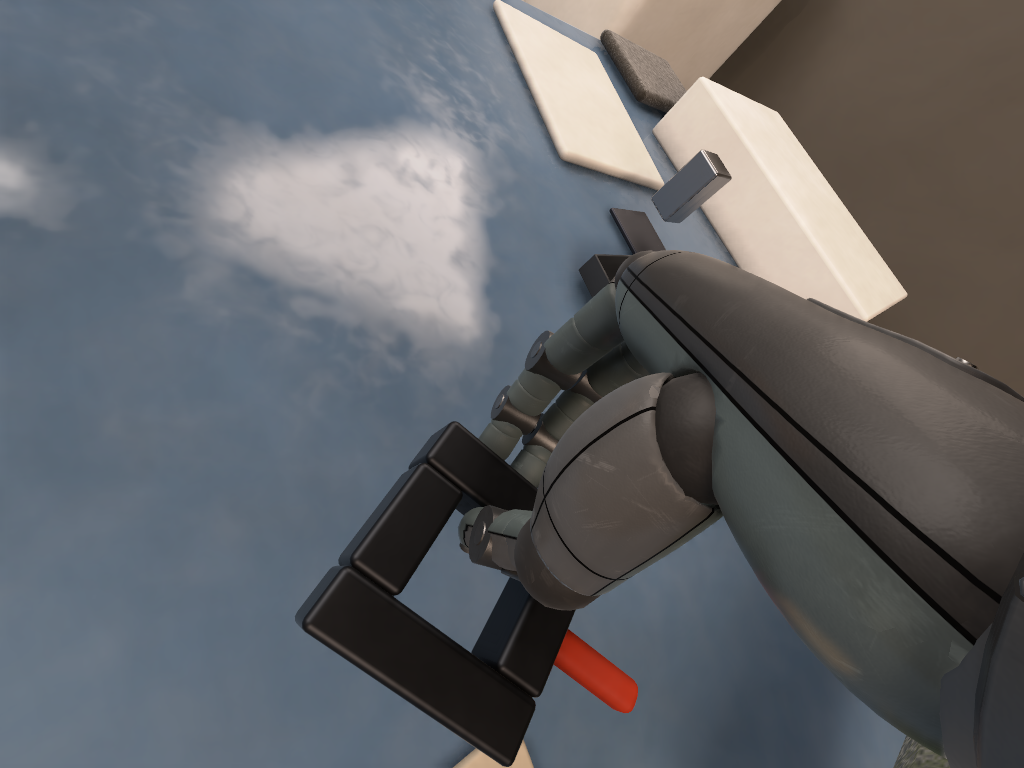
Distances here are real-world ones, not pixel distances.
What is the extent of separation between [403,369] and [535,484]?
8.46 inches

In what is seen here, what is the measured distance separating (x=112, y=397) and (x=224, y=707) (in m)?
0.186

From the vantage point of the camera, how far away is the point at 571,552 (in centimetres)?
10.3

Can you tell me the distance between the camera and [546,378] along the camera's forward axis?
18.3 centimetres

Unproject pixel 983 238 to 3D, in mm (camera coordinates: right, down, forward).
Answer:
(1231, -380, 1178)

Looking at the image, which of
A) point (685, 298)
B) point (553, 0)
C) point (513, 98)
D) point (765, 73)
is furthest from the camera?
point (765, 73)

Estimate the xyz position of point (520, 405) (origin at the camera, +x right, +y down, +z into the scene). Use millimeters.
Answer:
(4, 9, 190)

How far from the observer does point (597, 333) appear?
0.156m

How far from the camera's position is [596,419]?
96 millimetres

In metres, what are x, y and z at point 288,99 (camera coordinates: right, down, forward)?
(-0.220, -0.280, 0.445)

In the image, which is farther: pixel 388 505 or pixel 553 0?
pixel 553 0

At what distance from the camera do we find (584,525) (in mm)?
97

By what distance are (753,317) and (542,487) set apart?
0.059 meters

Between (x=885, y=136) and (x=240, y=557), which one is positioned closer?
(x=240, y=557)

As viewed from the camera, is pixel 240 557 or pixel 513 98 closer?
pixel 240 557

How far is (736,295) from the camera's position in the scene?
93 mm

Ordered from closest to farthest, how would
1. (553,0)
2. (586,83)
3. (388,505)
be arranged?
(388,505), (586,83), (553,0)

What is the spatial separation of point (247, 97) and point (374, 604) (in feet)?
1.561

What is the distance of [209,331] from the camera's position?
1.028ft

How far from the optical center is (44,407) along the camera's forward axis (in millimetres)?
250

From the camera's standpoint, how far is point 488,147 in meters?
0.599

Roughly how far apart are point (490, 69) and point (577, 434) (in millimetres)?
775

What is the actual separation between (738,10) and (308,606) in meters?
1.810
